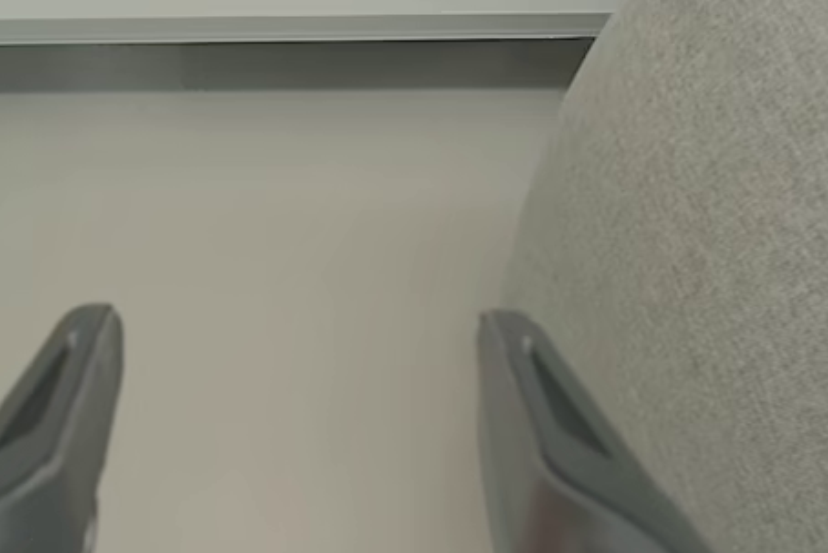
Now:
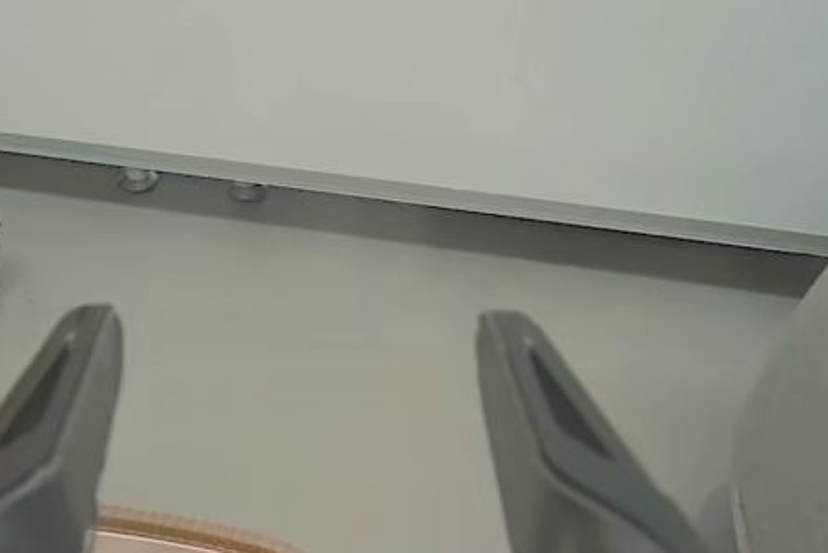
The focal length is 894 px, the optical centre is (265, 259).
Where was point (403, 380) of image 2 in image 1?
[142, 264]
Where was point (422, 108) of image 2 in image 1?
out of view
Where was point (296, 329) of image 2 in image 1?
[8, 223]
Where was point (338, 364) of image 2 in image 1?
[62, 258]
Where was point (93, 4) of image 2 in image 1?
out of view
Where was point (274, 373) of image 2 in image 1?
out of view
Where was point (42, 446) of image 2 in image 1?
on the gripper
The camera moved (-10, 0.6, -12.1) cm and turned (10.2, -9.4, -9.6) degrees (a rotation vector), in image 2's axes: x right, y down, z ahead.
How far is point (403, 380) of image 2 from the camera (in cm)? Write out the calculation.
In image 1: (142, 264)
Lens distortion: small
With the camera's turn undone = (142, 264) rotated by (-10.2, 9.4, 9.6) degrees = (276, 415)
Disparity in x = 276 - 403 = -127 px
Pixels from centre = 276 - 265 = 11 px
Depth = (focal length · move right - pixels from centre · move ahead) / disparity = (894 · (-10) - 11 · (-12.1)) / (-127) = (-8940 - (-133.1)) / (-127) = -8806.9 / (-127) = 69.3 cm
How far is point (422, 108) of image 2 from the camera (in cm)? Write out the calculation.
In image 1: out of view, so can't triangulate
Depth ≈ 69.7 cm
